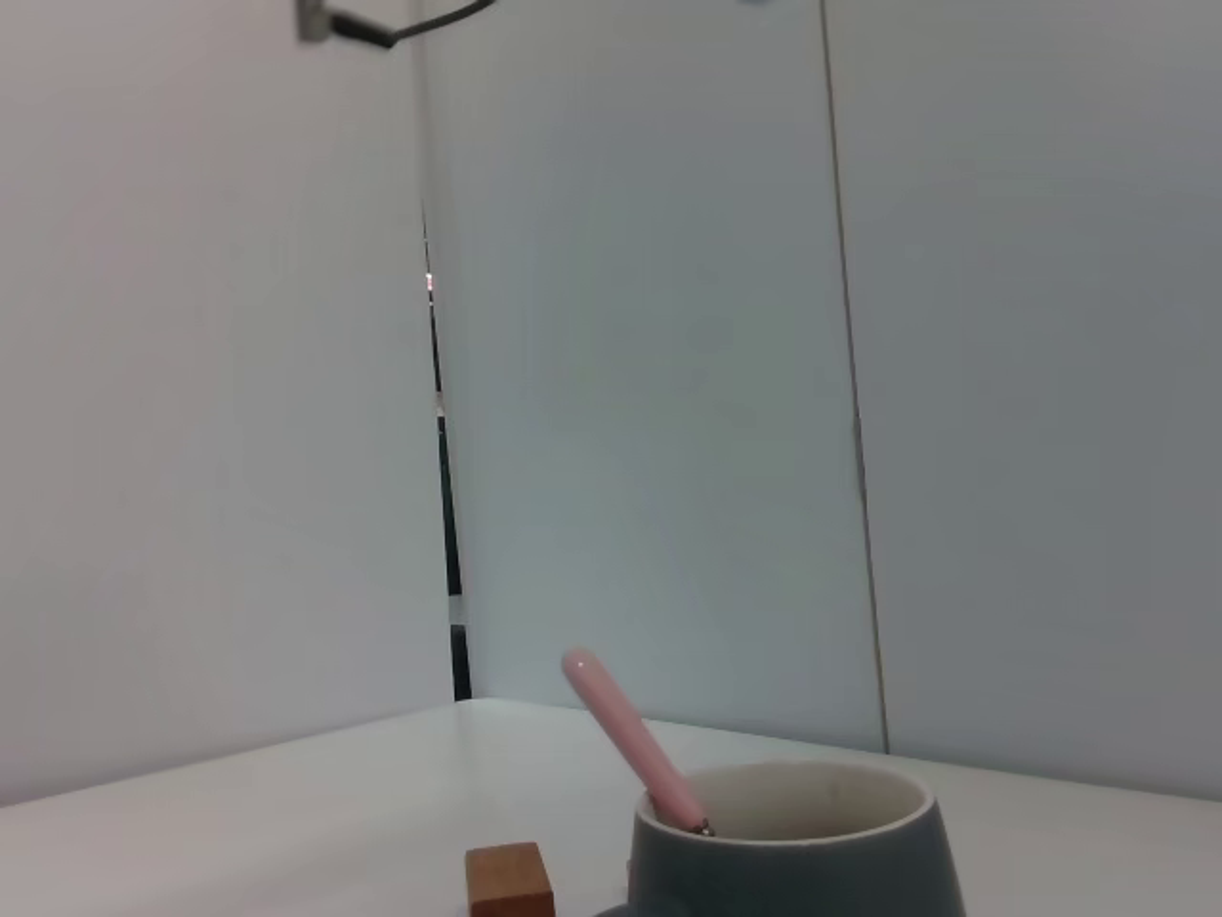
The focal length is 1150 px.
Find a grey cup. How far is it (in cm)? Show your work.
Position in the image: (787, 856)
Edge pixels: (632, 838), (946, 838)
Span in pixels = 946 − 632 = 314 px
True span ≈ 7.6 cm
Distance from the camera = focal length × true span / span in pixels = 1150 × 7.6 / 314 = 27.8 cm
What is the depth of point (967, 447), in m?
0.631
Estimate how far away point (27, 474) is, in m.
0.738
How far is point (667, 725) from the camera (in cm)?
80.5
